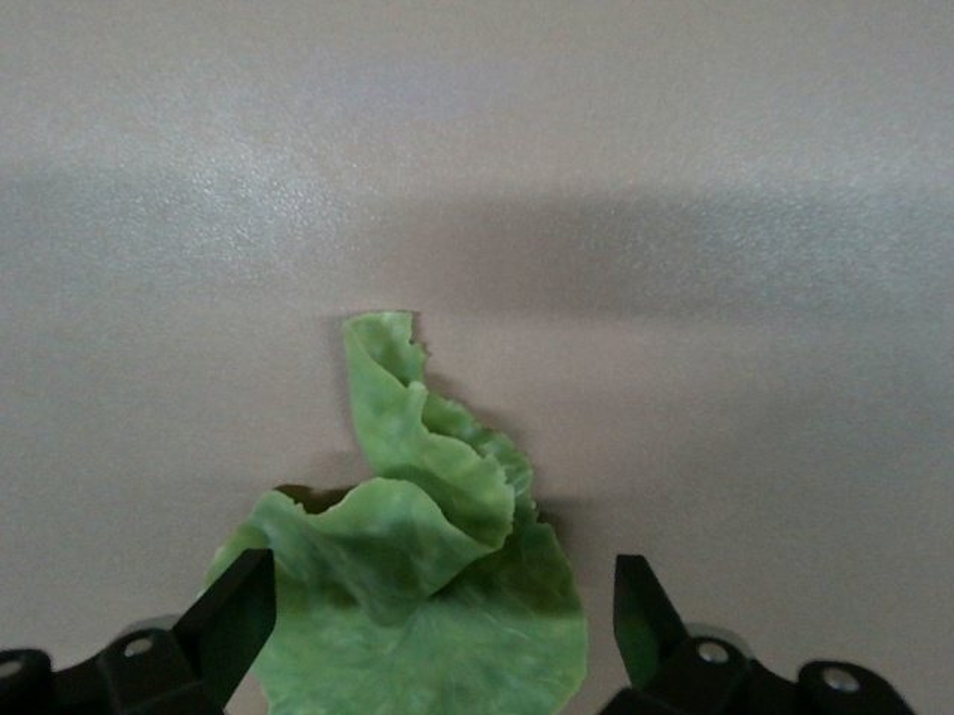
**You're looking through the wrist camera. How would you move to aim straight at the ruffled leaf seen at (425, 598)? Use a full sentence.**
In the plane perpendicular to the gripper's axis, the tool must move to align with the ruffled leaf seen at (425, 598) by 0.5 cm left and 0.2 cm down.

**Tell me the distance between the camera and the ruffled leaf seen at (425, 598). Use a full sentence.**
The ruffled leaf seen at (425, 598) has a depth from the camera of 15.9 cm.

